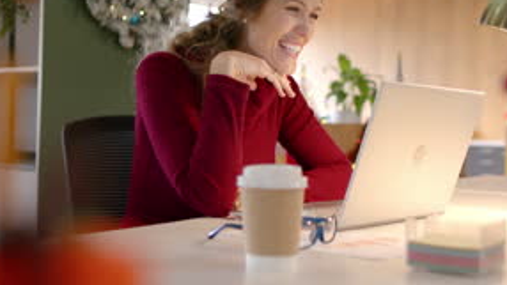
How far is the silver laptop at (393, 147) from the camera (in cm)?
125.0
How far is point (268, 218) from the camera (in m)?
0.898
